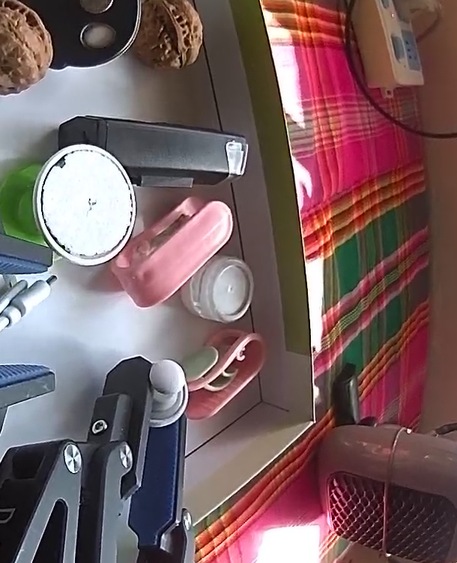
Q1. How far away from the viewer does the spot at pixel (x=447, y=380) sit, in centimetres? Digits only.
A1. 48.2

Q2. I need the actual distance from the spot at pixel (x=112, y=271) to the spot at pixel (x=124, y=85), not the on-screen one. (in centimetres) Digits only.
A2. 7.1

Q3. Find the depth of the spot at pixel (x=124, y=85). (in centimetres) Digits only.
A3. 16.1

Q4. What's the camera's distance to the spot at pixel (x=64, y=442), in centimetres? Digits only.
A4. 9.6

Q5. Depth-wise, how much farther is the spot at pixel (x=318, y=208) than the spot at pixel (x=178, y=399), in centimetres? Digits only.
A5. 11.3

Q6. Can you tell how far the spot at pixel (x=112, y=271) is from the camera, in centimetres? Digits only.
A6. 16.7

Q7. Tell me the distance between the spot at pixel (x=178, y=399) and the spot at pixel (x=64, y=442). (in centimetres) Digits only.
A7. 6.6

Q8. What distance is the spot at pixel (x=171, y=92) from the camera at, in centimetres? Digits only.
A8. 17.7

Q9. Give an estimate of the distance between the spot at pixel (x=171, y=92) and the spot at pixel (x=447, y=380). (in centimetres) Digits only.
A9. 45.1

